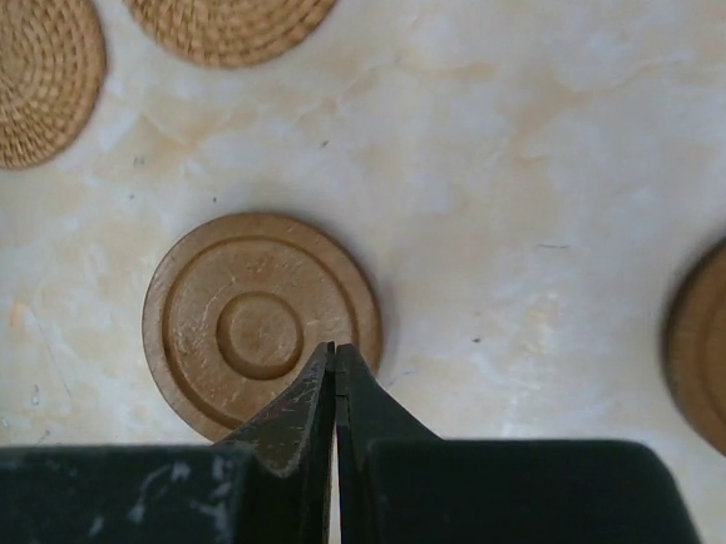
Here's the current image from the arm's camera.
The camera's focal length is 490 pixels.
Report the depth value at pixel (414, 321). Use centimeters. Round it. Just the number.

22

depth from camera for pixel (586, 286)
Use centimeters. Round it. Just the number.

20

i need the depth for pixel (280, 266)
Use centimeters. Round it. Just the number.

21

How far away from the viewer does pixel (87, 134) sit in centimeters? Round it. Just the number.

22

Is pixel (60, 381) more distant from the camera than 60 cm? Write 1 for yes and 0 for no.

0

